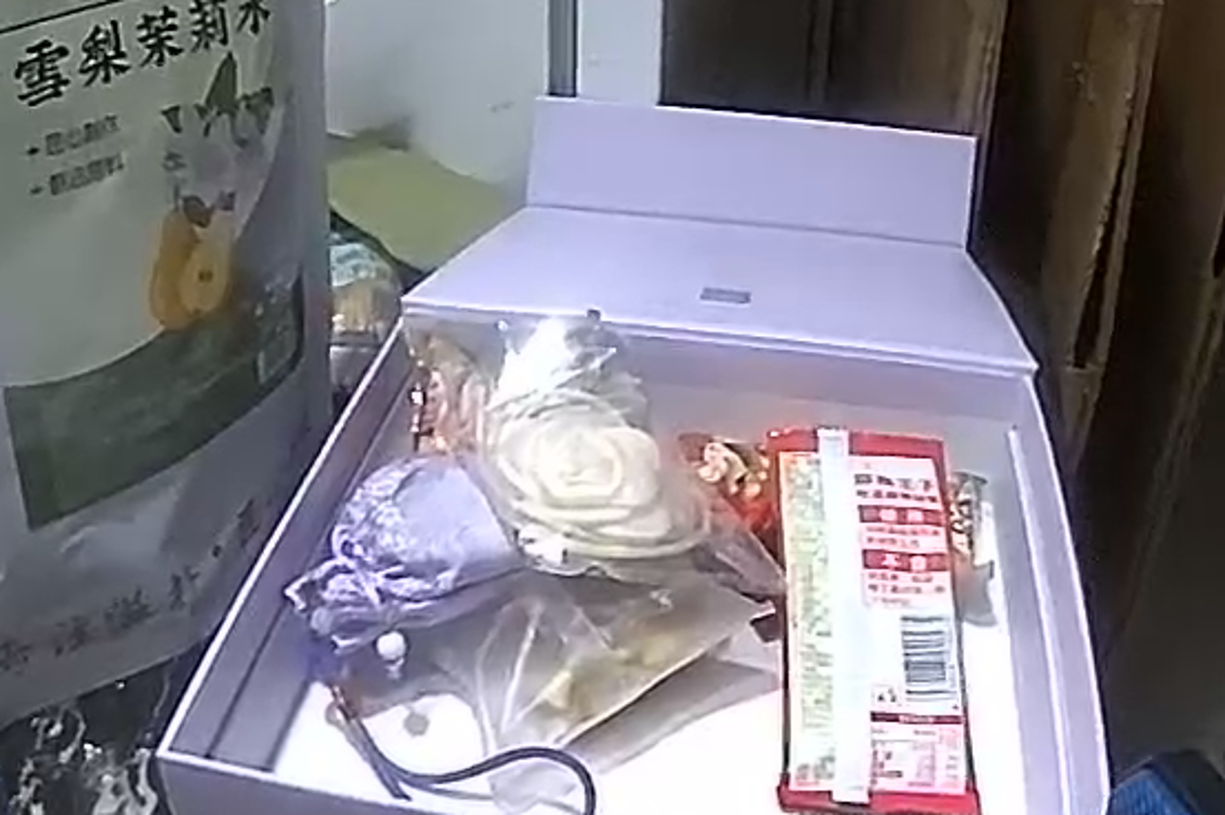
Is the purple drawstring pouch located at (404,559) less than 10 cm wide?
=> yep
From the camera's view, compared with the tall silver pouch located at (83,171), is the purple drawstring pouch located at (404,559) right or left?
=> right
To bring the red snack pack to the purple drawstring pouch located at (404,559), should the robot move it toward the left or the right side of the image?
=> left
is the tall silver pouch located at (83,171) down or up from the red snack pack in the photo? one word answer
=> up
